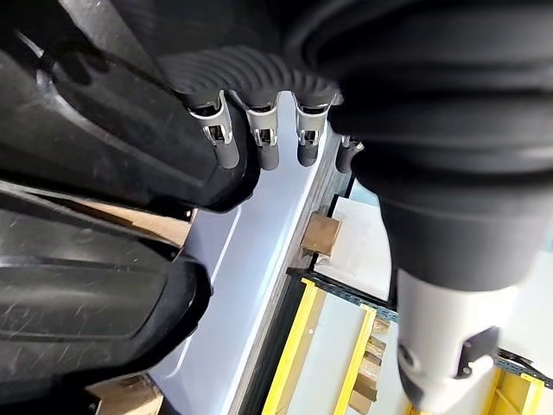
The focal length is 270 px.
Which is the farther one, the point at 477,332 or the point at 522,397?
the point at 522,397

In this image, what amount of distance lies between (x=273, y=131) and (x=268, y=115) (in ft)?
0.049

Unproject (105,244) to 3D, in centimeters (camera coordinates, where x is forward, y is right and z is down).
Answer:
(23.9, -15.5, 1.9)

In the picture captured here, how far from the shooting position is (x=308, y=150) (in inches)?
6.71

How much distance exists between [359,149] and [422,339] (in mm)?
93

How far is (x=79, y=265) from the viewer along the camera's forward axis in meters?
0.226

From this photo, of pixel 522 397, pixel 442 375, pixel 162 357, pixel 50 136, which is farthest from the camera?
pixel 522 397

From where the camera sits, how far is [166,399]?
0.369 metres

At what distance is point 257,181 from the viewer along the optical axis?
1.186 ft

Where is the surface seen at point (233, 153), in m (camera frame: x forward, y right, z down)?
(0.165, -0.029, -0.042)

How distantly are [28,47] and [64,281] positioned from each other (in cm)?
16.7

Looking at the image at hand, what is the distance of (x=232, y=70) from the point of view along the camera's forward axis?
83mm

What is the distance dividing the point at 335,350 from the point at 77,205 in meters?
1.144

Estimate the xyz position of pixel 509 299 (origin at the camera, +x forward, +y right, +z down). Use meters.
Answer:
(0.059, 0.050, 0.017)

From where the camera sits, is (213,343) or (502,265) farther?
(213,343)

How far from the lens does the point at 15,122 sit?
171 millimetres

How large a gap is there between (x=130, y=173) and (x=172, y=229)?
0.061 metres

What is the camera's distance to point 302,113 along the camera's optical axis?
0.141 metres

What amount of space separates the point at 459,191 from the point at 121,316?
0.316 meters

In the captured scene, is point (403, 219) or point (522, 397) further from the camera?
point (522, 397)

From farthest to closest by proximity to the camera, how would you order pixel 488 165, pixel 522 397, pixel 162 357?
pixel 522 397
pixel 162 357
pixel 488 165

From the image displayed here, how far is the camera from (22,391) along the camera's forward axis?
0.207 m

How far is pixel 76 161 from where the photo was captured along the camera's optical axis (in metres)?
0.205
